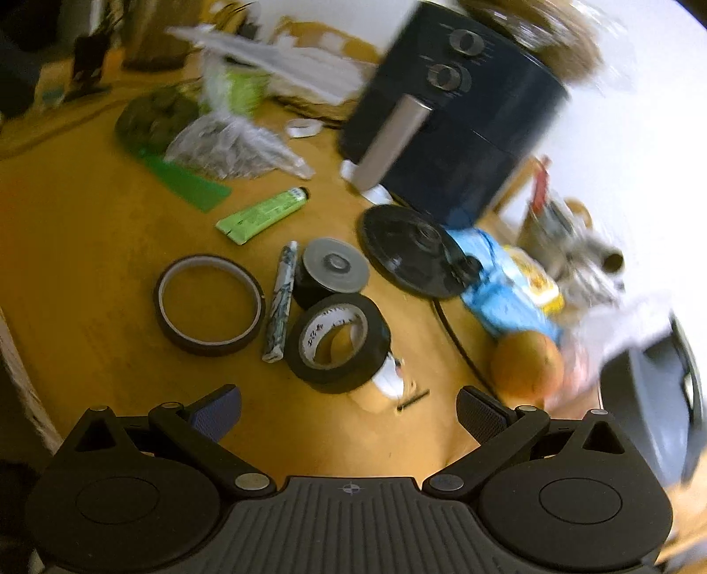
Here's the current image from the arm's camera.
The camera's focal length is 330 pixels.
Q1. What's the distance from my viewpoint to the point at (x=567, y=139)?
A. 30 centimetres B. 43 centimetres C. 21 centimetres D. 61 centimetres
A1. B. 43 centimetres

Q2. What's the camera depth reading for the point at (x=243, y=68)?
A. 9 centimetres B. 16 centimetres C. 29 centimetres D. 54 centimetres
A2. C. 29 centimetres

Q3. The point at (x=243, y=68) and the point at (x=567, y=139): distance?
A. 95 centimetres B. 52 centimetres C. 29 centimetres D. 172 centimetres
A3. B. 52 centimetres

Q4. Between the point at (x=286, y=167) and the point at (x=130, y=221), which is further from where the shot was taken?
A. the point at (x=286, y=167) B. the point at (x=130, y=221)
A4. A. the point at (x=286, y=167)

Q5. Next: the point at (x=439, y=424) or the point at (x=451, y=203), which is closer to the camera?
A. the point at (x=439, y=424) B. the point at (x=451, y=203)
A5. A. the point at (x=439, y=424)

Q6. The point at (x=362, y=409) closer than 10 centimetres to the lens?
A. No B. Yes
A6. A. No

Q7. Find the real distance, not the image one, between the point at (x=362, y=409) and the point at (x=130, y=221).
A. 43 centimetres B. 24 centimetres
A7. B. 24 centimetres

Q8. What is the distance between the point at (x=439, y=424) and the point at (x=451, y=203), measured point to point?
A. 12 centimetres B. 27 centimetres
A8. B. 27 centimetres

